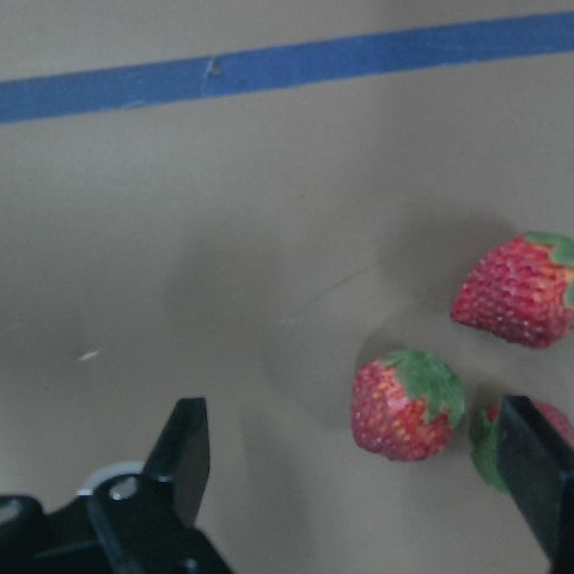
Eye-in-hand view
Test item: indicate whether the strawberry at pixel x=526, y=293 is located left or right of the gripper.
right
